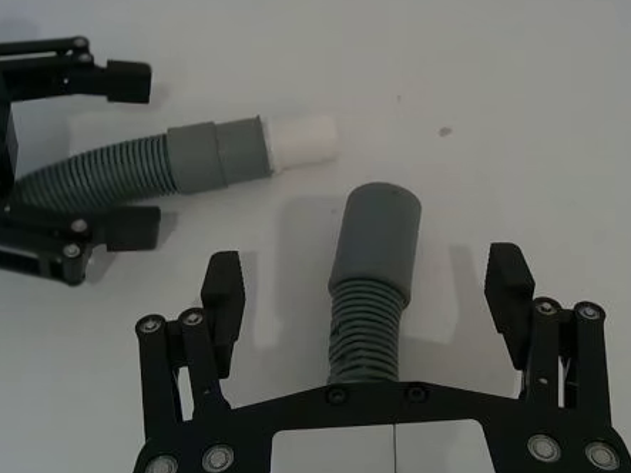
(1) Quick sanity check: point x=80, y=174 more than 12 cm out from the camera? True or false?
Solution: True.
(2) Determine whether point x=66, y=73 or point x=181, y=76 is closer to the camera.
Solution: Point x=66, y=73.
(3) Guess how far point x=89, y=6 is from the lens. Use centimetres.
Solution: 28.3 cm.
(4) Which is the more distant of point x=64, y=262 and point x=422, y=3?
Solution: Point x=422, y=3.
